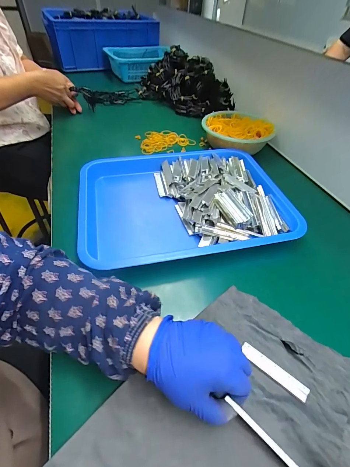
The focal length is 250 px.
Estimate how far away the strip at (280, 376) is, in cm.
29.6
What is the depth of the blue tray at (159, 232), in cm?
49.3
